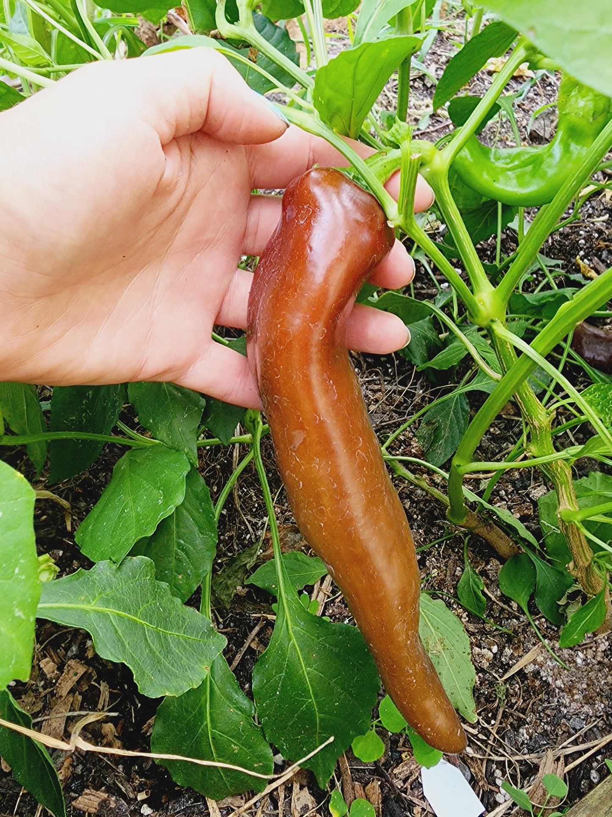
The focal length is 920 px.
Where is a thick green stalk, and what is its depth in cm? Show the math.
Location: (486, 102)
Edges: (445, 163), (527, 43)
Size in the image = sqrt((527 - 445)^2 + (163 - 43)^2) = 145 px
Actual size: about 4.4 cm
Distance = focal length * actual size / size in the image = 920 * 4.4 / 145 = 27.9 cm
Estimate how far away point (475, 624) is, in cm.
41.6
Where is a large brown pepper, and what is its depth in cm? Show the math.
Location: (341, 430)
Edges: (292, 185), (431, 744)
Size in the image = sqrt((431 - 292)^2 + (744 - 185)^2) = 576 px
Actual size: about 18.9 cm
Distance = focal length * actual size / size in the image = 920 * 18.9 / 576 = 30.2 cm
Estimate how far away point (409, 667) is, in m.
0.325
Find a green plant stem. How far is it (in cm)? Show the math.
Location: (268, 510)
Edges: (257, 412), (289, 631)
Size in the image = sqrt((289 - 257)^2 + (631 - 412)^2) = 221 px
Actual size: about 9.3 cm
Distance = focal length * actual size / size in the image = 920 * 9.3 / 221 = 38.7 cm
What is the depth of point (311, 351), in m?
0.299
